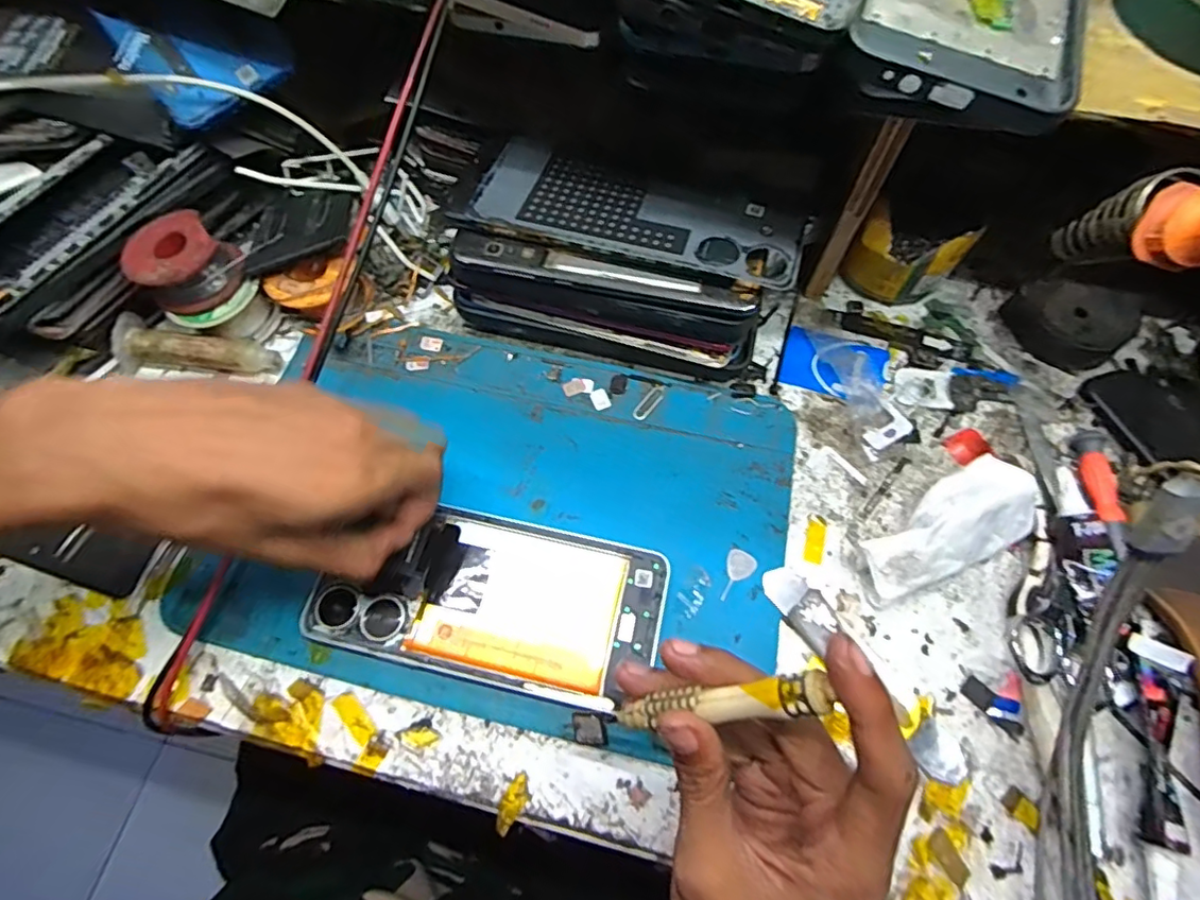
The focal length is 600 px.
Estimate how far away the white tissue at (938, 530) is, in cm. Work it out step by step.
Edges: (867, 570), (1036, 479)
Real size parallel to the image plane ≈ 9.7 cm
Size in the image = √((1036 - 867)² + (570 - 479)²) = 192 px
Distance = focal length · real size / size in the image = 600 · 9.7 / 192 = 30.3 cm
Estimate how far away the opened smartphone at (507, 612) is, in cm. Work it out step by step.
Edges: (324, 578), (649, 659)
Real size parallel to the image plane ≈ 16.3 cm
Size in the image = √((649 - 324)² + (659 - 578)²) = 335 px
Distance = focal length · real size / size in the image = 600 · 16.3 / 335 = 29.2 cm
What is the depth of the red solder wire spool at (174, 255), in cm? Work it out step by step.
Edges: (142, 226), (223, 302)
Real size parallel to the image plane ≈ 6.3 cm
Size in the image = √((223 - 142)² + (302 - 226)²) = 111 px
Distance = focal length · real size / size in the image = 600 · 6.3 / 111 = 34.1 cm
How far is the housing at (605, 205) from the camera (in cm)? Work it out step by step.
Edges: (458, 184), (800, 257)
Real size parallel to the image plane ≈ 17.7 cm
Size in the image = √((800 - 458)² + (257 - 184)²) = 350 px
Distance = focal length · real size / size in the image = 600 · 17.7 / 350 = 30.3 cm
